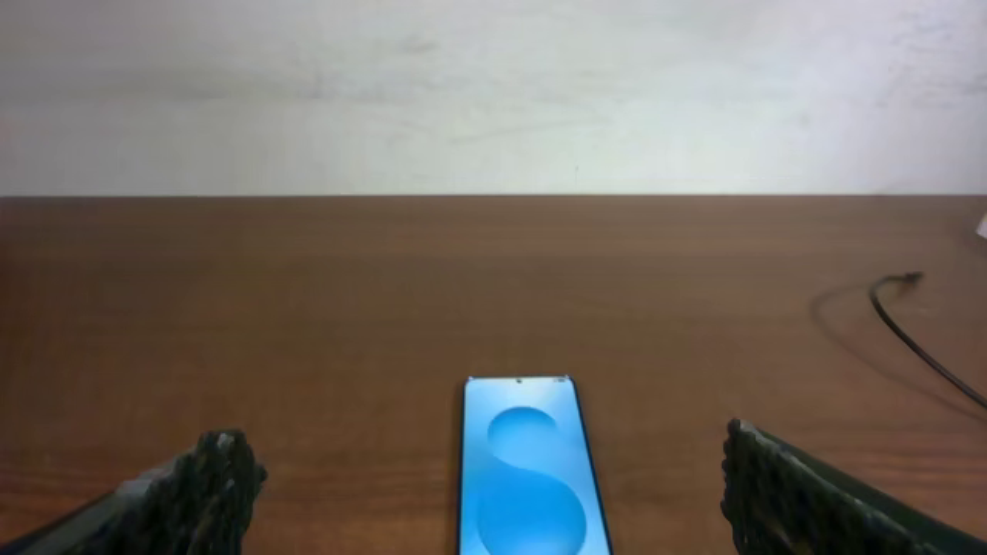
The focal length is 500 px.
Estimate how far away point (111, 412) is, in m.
0.314
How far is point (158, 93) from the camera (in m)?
0.532
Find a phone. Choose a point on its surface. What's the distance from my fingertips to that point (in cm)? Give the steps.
Where the fingertips would meet: pixel (489, 455), depth ≈ 9.5 cm
Phone: pixel (529, 492), depth ≈ 26.7 cm
Ahead = object depth − fingertip depth = 26.7 − 9.5 = 17.2 cm
Right of the fingertips ≈ 2.0 cm
Down from the fingertips ≈ 8.1 cm
Total distance = √(ahead² + right² + down²) = √(17.2² + 2.0² + 8.1²) = 19.1 cm
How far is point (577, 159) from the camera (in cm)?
60.0
